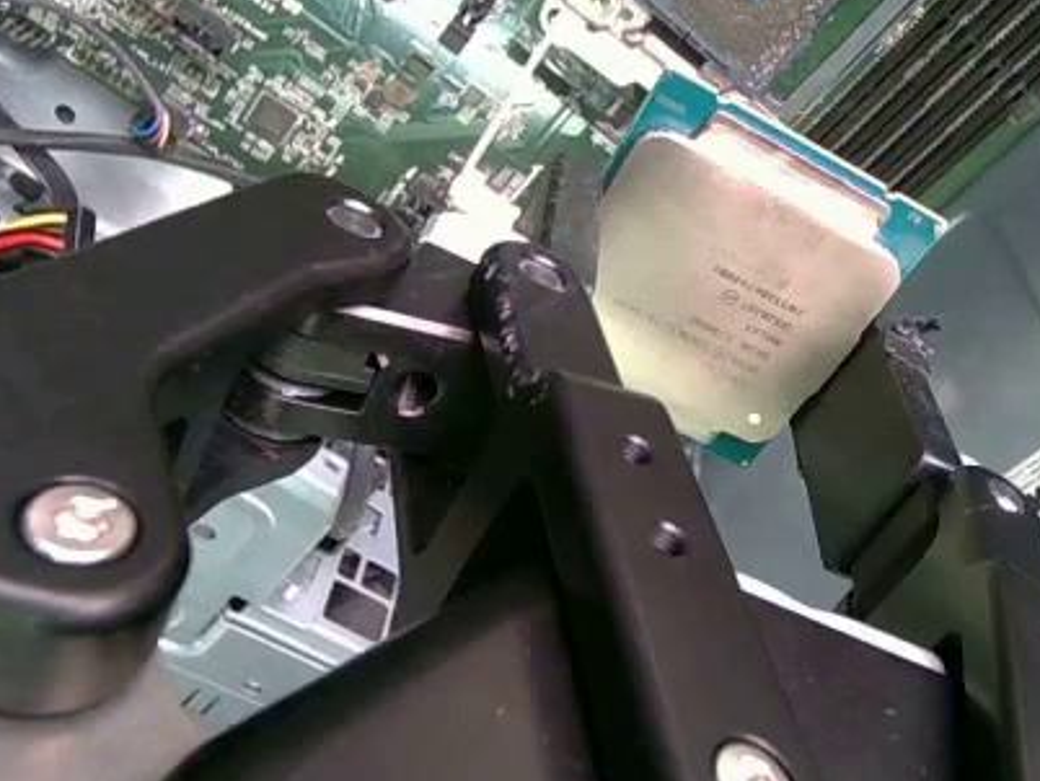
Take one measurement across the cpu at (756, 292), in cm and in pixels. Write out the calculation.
Actual span ~ 4.2 cm
Edges: (601, 200), (850, 348)
Span in the image = sqrt((850 - 601)**2 + (348 - 200)**2) = 290 px
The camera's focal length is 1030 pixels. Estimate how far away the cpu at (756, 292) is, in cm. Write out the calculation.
Distance from the camera = focal length * actual span / span in the image = 1030 * 4.2 / 290 = 14.9 cm
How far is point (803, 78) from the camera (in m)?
0.275
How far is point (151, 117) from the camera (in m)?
0.273
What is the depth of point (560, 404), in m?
0.089
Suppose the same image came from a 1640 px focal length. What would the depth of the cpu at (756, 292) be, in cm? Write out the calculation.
Distance from the camera = focal length * actual span / span in the image = 1640 * 4.2 / 290 = 23.8 cm
